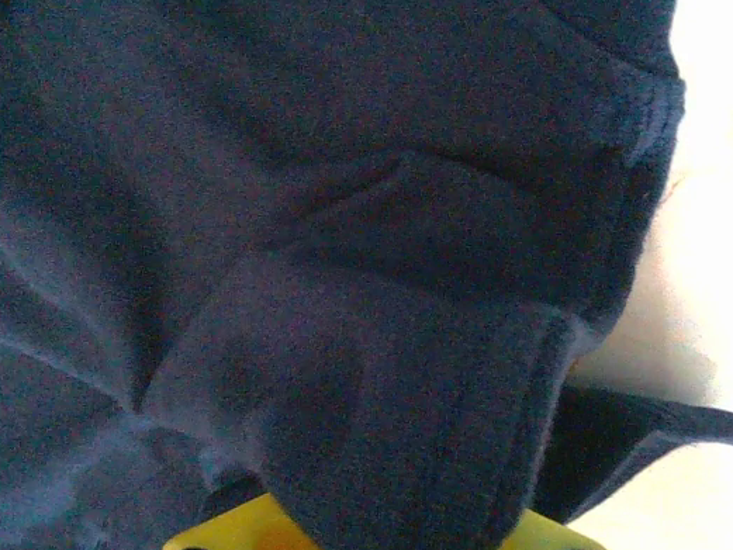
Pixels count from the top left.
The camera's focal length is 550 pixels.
Input: What's the distance to the spot at pixel (225, 54) from the camera position? Measure in millimetres. Answer in a sentence.
Output: I'd estimate 125mm.
Input: how far between the spot at pixel (728, 137) and the spot at pixel (170, 49)
Measure in millimetres. Tell me briefly.
Output: Straight line: 119mm.
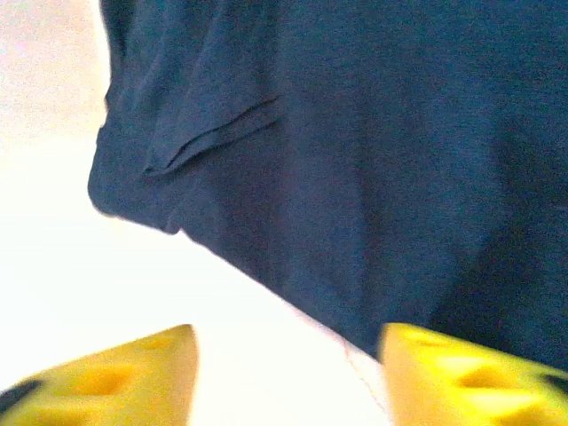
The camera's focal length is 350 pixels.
Input: What's the distance to the spot at pixel (71, 202) from the camera position? Measure in millimetres. Answer in a sentence.
Output: I'd estimate 354mm.
Input: how far between the spot at pixel (174, 256) and the spot at pixel (305, 304)
Measure in millimetres. Tell me briefly.
Output: Straight line: 156mm.
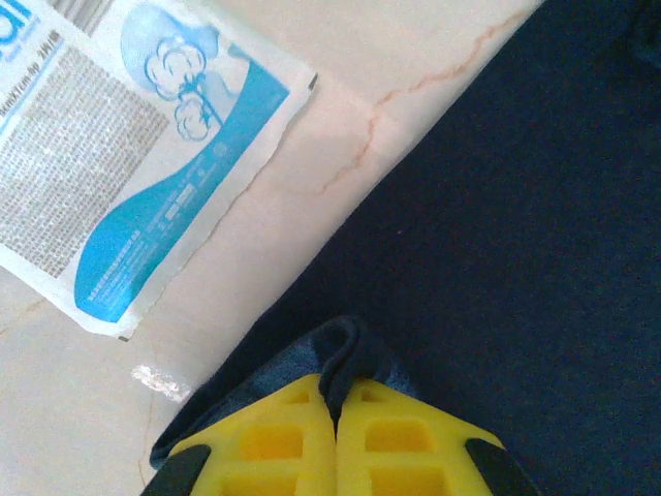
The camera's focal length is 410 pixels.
Input: What's the distance to the spot at pixel (53, 442) from the camera position? Measure in millimetres. Answer in a sentence.
Output: I'd estimate 131mm.
Input: how far between the spot at pixel (53, 442) and the spot at pixel (555, 334)
Measure in millimetres. Tell me briefly.
Output: Straight line: 165mm.
